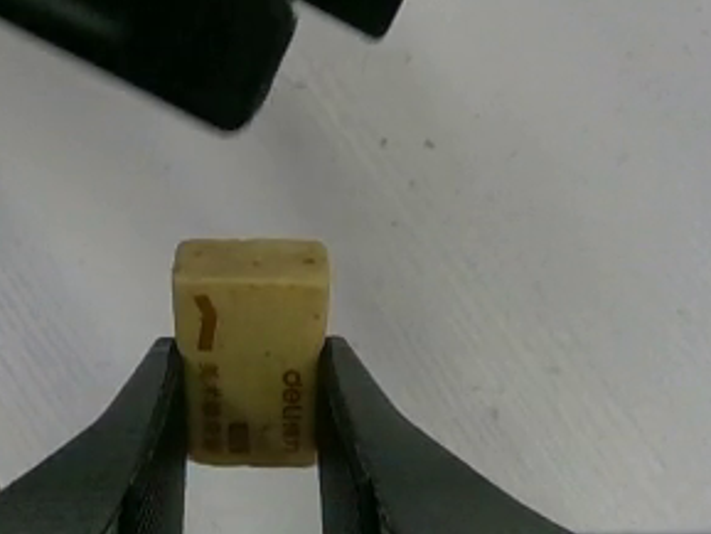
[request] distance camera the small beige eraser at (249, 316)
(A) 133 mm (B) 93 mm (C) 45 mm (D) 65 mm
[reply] A
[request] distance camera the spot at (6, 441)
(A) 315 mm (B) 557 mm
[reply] A
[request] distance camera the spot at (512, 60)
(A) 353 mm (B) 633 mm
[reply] A
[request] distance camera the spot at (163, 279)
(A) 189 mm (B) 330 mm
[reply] B
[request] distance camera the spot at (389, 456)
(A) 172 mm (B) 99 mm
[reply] B
